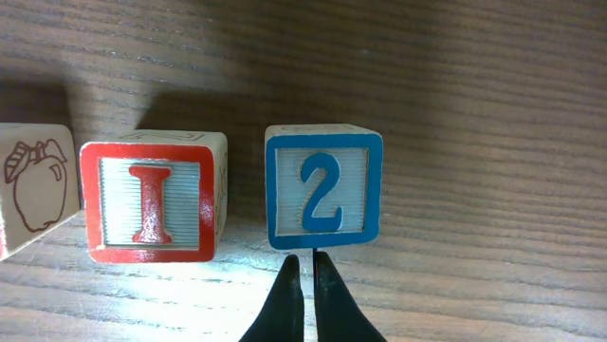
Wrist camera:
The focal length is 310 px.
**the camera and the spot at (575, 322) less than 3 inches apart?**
no

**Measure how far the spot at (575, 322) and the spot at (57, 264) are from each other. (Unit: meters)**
That's roughly 0.213 meters.

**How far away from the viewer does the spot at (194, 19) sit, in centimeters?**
I'd say 9.3 centimeters.

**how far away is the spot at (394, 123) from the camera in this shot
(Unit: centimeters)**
10.8 centimeters.

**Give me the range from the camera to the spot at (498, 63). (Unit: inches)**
Close to 4.3 inches.

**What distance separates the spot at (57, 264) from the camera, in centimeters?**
10.5 centimeters.

